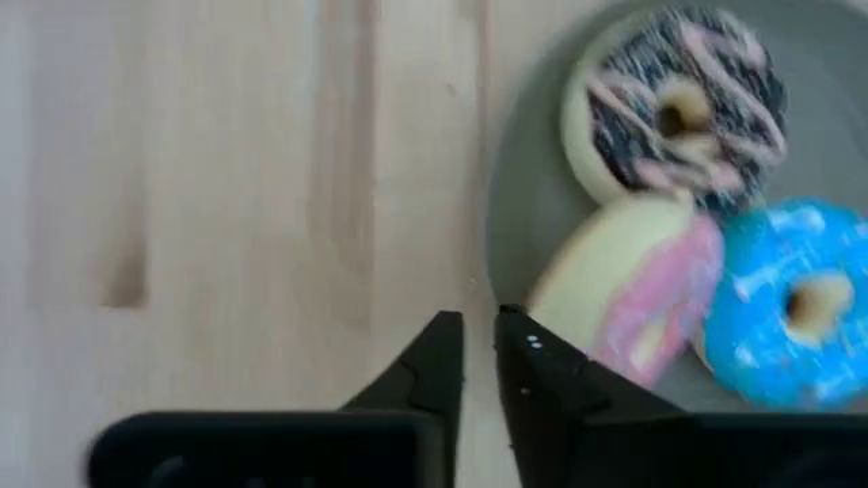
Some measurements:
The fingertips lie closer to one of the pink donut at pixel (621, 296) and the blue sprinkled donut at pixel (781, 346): the pink donut.
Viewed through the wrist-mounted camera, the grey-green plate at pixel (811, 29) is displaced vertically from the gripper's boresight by 77 mm up.
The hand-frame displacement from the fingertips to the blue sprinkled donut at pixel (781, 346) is 112 mm right, 32 mm down and 38 mm forward.
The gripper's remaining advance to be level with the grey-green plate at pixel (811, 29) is 118 mm.
